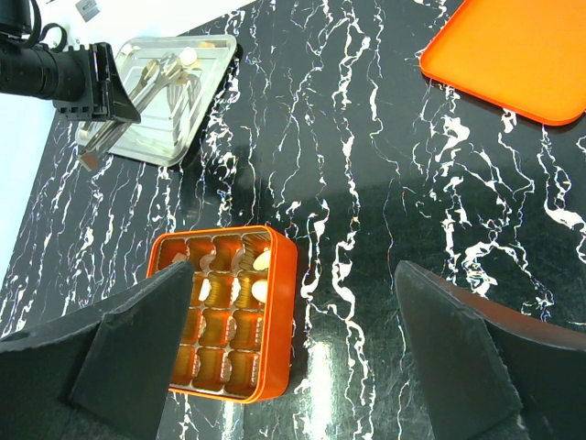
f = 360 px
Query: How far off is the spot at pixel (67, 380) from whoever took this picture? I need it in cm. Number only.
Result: 7.0
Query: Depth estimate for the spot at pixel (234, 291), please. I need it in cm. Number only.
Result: 43.6
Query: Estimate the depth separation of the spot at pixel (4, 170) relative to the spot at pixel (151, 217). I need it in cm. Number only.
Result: 20.6
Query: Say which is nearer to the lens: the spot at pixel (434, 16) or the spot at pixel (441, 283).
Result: spot at pixel (441, 283)
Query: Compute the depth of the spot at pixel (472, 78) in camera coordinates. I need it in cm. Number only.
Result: 40.6
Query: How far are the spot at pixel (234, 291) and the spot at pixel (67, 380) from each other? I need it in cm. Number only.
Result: 37.1
